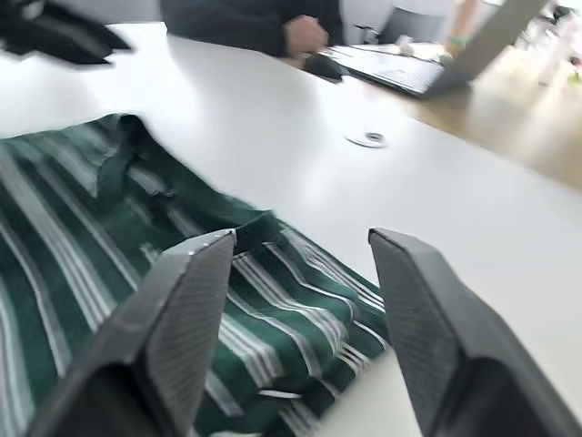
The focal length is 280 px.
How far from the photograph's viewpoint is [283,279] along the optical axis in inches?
7.26

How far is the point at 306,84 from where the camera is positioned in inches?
19.82

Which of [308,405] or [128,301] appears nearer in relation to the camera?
[128,301]

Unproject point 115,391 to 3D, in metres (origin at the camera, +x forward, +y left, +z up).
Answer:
(0.051, 0.033, -0.030)

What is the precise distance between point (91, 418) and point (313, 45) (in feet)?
2.534

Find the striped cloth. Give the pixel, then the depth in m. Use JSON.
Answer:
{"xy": [110, 237], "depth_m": 0.193}

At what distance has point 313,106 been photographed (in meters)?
0.429

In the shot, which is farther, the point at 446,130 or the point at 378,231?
the point at 446,130

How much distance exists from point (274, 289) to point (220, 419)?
0.074 metres

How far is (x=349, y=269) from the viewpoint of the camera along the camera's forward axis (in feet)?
0.639

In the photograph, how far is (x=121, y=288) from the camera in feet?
0.547

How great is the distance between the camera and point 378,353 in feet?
0.519

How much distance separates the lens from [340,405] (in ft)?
0.457

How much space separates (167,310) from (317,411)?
11.3 centimetres

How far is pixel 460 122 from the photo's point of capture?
45.1cm

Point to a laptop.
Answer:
(427, 68)

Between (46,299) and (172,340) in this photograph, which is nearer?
(172,340)

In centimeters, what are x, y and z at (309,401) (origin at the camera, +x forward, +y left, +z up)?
(13.7, -0.7, -8.6)
